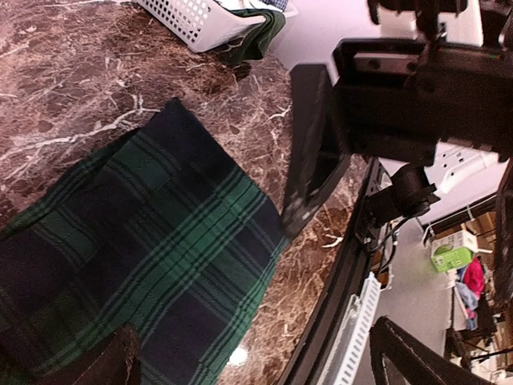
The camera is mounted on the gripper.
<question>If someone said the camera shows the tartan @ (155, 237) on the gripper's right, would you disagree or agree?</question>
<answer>disagree</answer>
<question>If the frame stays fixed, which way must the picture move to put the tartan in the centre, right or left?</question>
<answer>right</answer>
